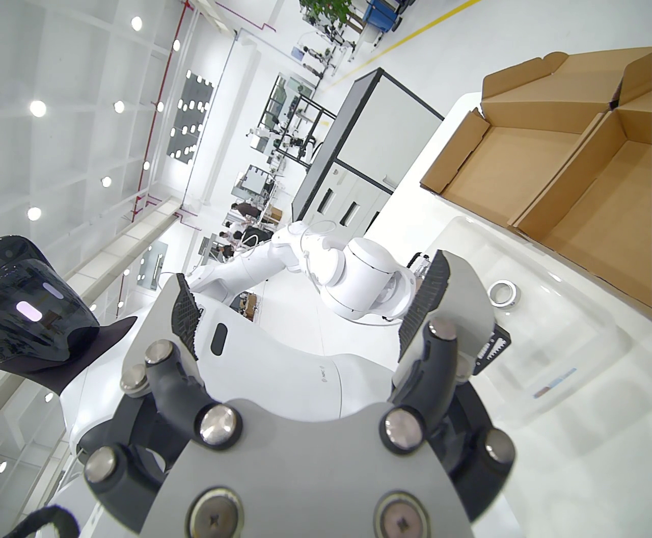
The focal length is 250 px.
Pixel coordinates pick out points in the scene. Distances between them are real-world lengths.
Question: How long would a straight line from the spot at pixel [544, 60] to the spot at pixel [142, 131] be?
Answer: 20.0 ft

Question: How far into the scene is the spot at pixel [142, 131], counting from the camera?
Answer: 15.4 ft

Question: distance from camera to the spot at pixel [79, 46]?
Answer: 9.2 ft

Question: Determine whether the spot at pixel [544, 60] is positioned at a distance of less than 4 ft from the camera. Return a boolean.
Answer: True

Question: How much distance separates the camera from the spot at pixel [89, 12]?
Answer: 8.9 ft

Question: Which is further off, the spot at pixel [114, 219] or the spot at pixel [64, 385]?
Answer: The spot at pixel [114, 219]

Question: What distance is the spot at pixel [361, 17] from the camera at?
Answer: 14.1 ft

